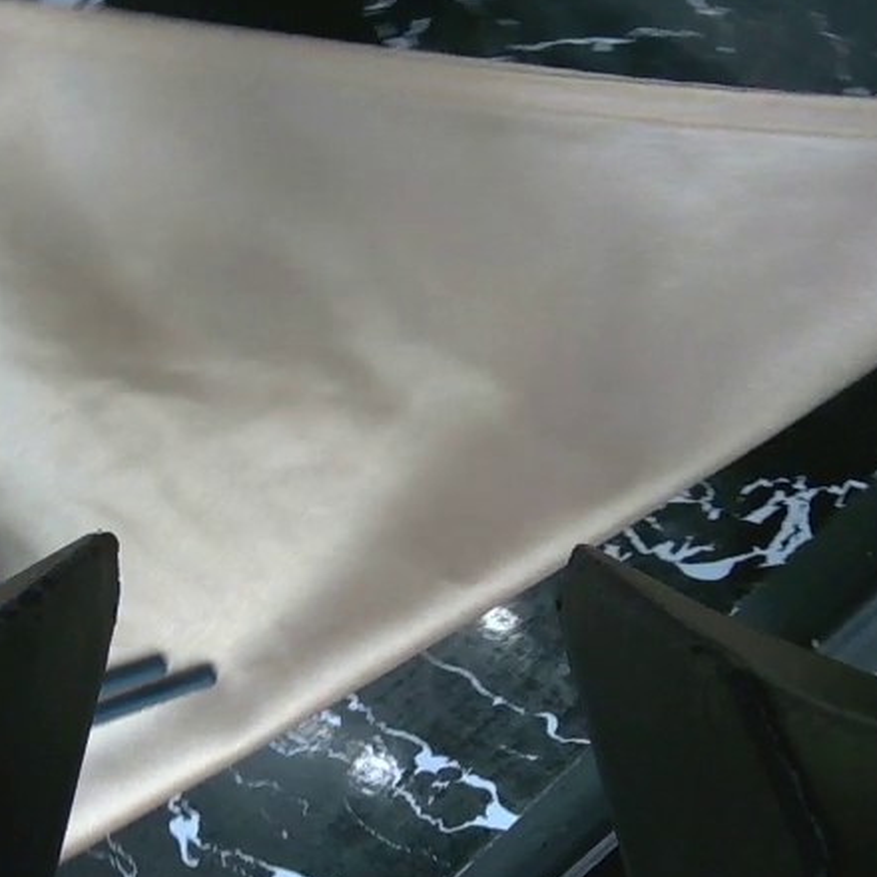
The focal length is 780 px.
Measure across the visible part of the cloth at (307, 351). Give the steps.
Physical span ≈ 17.7 cm
Edge pixels: (263, 742), (343, 47)
Span in the image = √((343 − 263)² + (742 − 47)²) = 700 px
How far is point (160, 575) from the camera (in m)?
0.20
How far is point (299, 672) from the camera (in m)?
0.21
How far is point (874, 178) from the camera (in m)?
0.15
